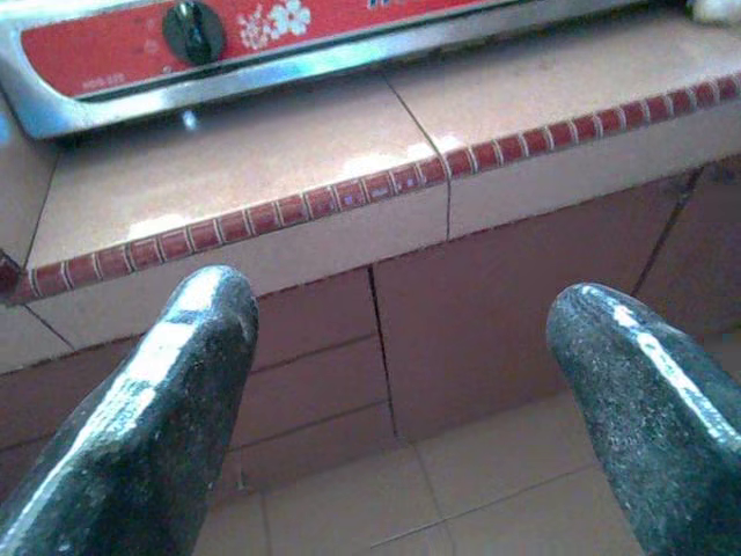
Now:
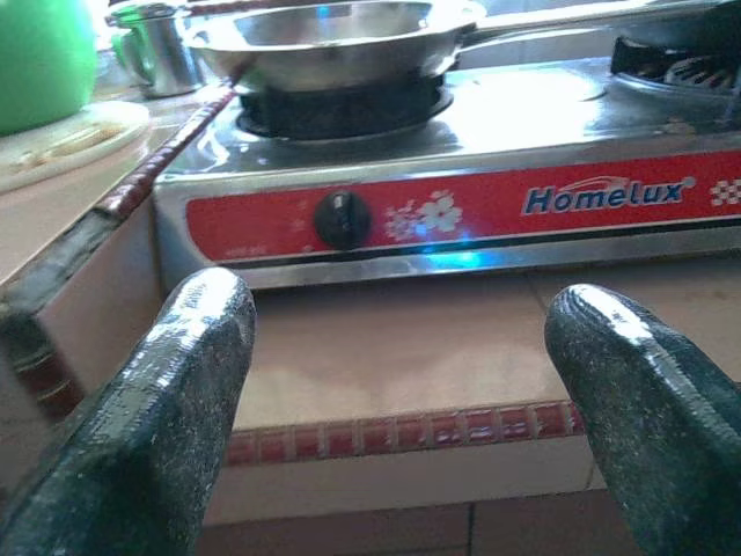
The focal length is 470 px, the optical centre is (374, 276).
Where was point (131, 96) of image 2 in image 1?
out of view
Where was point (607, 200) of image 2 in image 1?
out of view
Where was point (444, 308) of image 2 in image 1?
[312, 114]
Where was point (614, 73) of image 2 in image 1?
out of view
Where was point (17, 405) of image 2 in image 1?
out of view
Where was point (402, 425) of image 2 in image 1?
[285, 206]
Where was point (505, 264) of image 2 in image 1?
[359, 60]
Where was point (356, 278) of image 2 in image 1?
[222, 94]
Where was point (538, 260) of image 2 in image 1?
[388, 52]
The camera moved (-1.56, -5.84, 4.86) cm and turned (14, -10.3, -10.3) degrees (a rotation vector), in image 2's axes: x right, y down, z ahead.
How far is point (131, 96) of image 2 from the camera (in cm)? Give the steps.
Match in image 1: out of view, so can't triangulate
Depth ≈ 58.9 cm
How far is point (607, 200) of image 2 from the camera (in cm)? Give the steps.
Match in image 1: out of view, so can't triangulate
Depth ≈ 32.1 cm
